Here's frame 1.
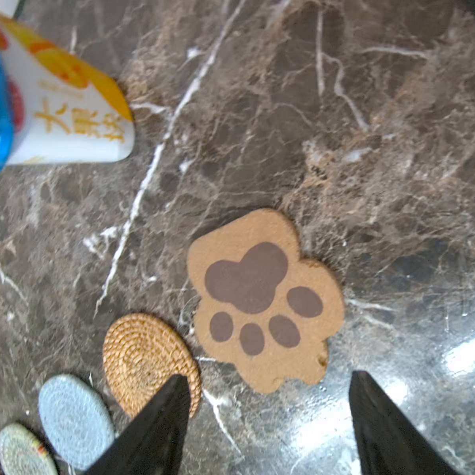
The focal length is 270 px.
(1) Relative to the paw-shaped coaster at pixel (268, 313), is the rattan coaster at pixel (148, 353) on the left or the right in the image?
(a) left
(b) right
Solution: (a)
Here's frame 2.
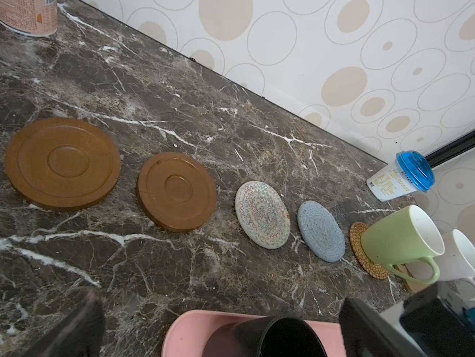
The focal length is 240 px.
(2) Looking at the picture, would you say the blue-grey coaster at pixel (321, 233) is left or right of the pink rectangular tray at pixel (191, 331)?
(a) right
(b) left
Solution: (a)
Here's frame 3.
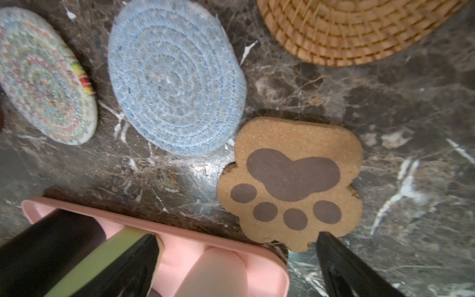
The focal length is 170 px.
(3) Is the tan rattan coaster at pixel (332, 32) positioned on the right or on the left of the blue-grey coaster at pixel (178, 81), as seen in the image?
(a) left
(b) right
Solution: (b)
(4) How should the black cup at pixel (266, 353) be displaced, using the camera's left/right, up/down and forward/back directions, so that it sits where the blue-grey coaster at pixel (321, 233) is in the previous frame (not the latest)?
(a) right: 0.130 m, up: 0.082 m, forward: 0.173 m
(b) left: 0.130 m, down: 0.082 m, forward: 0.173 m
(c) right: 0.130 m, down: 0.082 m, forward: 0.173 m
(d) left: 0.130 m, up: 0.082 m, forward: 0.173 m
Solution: (a)
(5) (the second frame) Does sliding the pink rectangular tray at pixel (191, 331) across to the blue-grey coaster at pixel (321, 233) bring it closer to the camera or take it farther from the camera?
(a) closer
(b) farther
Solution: (b)
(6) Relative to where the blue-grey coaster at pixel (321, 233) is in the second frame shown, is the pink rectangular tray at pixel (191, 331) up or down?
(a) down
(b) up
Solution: (a)
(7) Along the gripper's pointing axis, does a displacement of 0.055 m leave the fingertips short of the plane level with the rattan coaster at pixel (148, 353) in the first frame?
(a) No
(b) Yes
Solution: (b)
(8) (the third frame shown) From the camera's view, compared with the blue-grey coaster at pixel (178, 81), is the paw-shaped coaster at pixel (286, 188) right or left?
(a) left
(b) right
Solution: (b)
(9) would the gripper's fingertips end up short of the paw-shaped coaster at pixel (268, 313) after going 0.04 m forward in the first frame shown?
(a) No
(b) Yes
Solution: (b)
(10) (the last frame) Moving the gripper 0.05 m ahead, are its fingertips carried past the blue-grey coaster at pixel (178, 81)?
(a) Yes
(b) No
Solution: (b)
